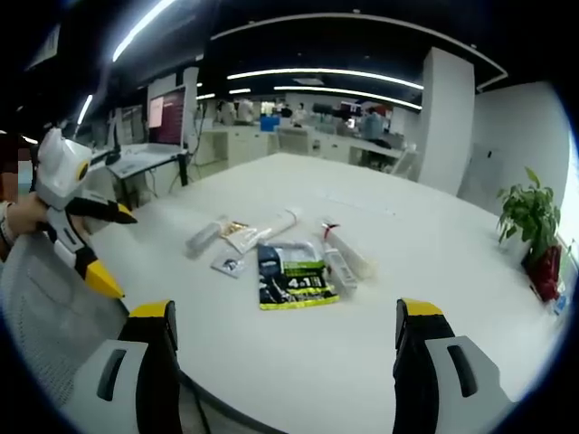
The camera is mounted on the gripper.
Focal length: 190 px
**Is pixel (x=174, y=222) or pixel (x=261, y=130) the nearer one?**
pixel (x=174, y=222)

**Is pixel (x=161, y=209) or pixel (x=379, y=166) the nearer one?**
pixel (x=161, y=209)

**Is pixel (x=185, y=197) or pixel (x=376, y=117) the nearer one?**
pixel (x=185, y=197)

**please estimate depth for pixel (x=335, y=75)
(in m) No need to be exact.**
3.9 metres

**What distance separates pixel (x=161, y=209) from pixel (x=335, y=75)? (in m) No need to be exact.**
5.2 metres

